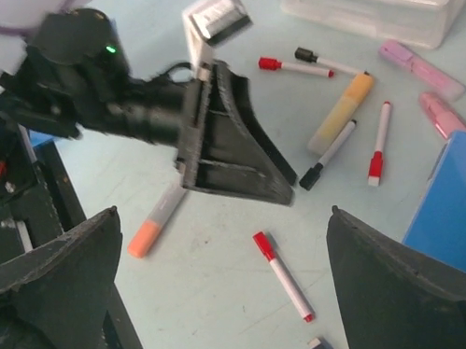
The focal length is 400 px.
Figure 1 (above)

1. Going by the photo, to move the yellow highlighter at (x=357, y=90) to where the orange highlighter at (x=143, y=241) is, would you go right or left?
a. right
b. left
b. left
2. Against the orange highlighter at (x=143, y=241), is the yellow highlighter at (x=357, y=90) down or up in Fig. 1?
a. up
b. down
a. up
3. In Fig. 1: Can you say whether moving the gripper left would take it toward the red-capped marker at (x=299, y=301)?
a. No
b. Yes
a. No
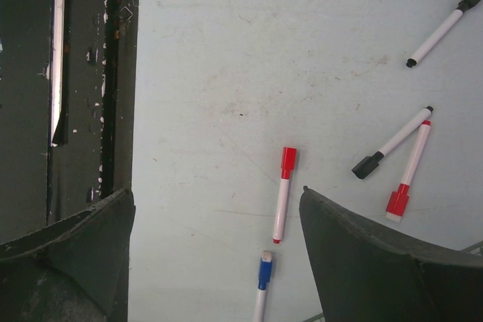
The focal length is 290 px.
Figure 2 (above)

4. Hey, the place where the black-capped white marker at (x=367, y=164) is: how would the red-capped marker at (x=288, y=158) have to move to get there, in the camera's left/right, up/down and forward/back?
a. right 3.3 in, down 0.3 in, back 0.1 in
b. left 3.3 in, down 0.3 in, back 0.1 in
a. right 3.3 in, down 0.3 in, back 0.1 in
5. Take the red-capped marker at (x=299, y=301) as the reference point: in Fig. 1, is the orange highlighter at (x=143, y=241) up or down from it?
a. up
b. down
a. up
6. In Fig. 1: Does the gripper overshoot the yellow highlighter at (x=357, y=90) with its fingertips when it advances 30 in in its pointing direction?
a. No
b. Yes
b. Yes
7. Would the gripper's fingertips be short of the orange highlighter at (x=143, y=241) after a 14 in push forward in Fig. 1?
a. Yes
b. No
b. No
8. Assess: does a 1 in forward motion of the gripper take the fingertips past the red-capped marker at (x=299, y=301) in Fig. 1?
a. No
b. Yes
a. No
